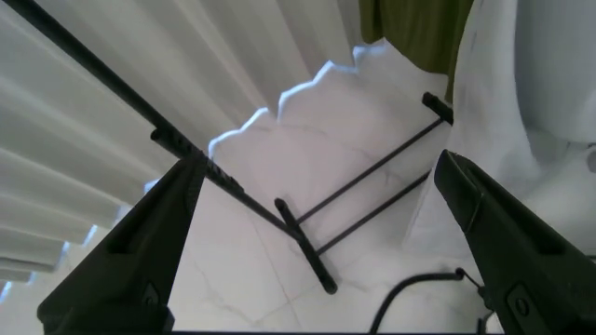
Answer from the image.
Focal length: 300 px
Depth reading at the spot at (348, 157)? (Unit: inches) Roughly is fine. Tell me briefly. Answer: That's 48 inches.
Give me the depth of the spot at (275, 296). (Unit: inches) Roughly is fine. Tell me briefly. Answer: Around 42 inches.
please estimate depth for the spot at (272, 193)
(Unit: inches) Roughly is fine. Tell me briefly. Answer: 49 inches, roughly.
